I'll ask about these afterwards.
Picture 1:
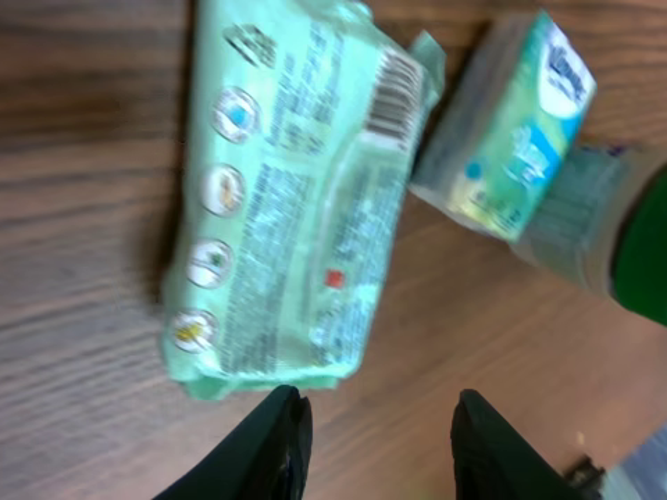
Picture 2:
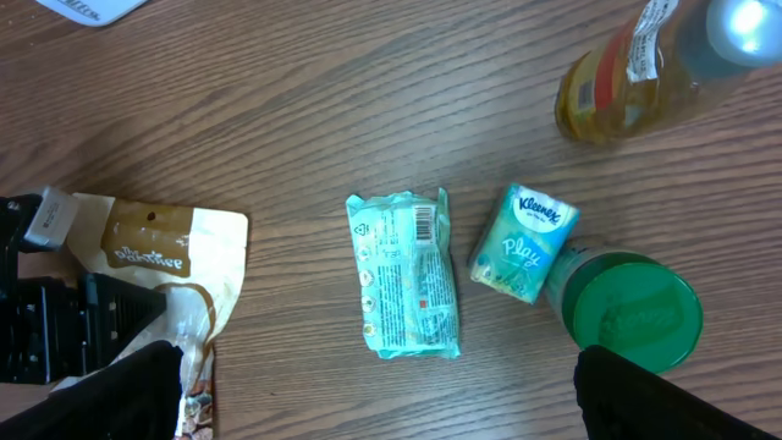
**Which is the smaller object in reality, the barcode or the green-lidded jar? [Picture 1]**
The barcode

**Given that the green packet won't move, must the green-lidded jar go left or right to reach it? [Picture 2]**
Left

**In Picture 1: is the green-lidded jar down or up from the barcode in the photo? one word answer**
Down

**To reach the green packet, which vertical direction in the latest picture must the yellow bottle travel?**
Down

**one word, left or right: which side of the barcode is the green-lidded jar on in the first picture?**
Right

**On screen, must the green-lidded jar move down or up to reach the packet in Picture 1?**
Up

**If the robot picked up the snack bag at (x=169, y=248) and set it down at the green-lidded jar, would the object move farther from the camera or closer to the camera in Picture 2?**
Closer

